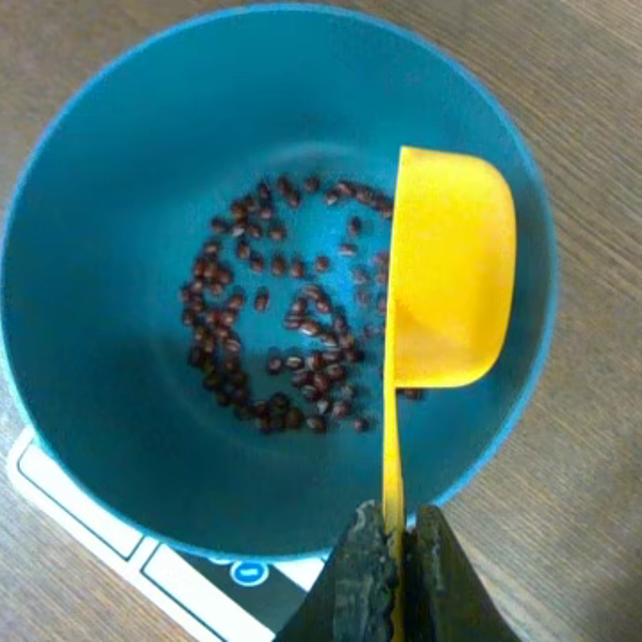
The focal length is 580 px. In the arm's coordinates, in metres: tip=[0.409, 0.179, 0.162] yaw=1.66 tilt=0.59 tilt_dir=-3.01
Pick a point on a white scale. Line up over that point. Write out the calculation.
White scale: pixel (230, 600)
Where the gripper would land: (415, 475)
Gap right in the image ≈ -0.078 m
Gap up in the image ≈ -0.059 m
Image right, in the arm's axes = (cos(yaw), sin(yaw)) = (cos(1.66), sin(1.66)) = (-0.089, 0.996)
Image up, in the arm's axes = (-sin(yaw), cos(yaw)) = (-0.996, -0.089)
Move = gap right × image right + gap up × image up = -0.078 × (-0.089, 0.996) + (-0.059) × (-0.996, -0.089) = (0.066, -0.072) m
New position = tip + move = (0.409, 0.179) + (0.066, -0.072) = (0.475, 0.107) m
Length of the move = √(0.066² + (-0.072)²) = 0.098 m
Lined up to begin with (within 0.02 m)? 0.098 ≥ 0.02, so no
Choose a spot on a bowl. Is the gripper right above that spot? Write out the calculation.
Bowl: pixel (266, 91)
Where the gripper would land: (415, 475)
Gap right in the image ≈ -0.054 m
Gap up in the image ≈ 0.133 m
Image right, in the arm's axes = (cos(yaw), sin(yaw)) = (cos(1.66), sin(1.66)) = (-0.089, 0.996)
Image up, in the arm's axes = (-sin(yaw), cos(yaw)) = (-0.996, -0.089)
Move = gap right × image right + gap up × image up = -0.054 × (-0.089, 0.996) + 0.133 × (-0.996, -0.089) = (-0.128, -0.066) m
New position = tip + move = (0.409, 0.179) + (-0.128, -0.066) = (0.281, 0.113) m
Length of the move = √((-0.128)² + (-0.066)²) = 0.144 m
Lined up (within 0.02 m)? 0.144 ≥ 0.02, so no
